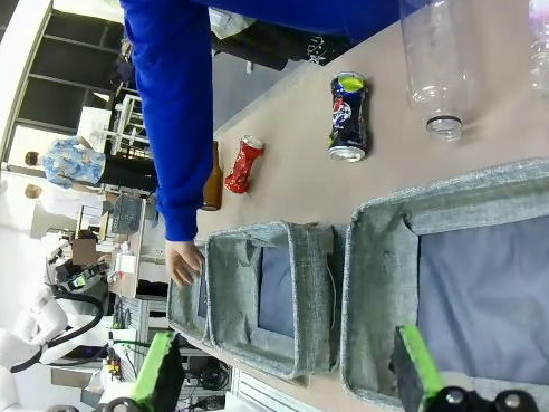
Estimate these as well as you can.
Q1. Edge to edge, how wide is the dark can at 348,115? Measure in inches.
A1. ~2.0 in

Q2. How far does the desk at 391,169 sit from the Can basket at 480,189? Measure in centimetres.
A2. ~19.0 cm

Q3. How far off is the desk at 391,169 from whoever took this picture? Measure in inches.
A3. ~21.0 in

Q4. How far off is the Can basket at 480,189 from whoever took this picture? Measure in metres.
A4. ~0.352 m

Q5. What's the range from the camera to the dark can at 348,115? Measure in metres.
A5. ~0.565 m

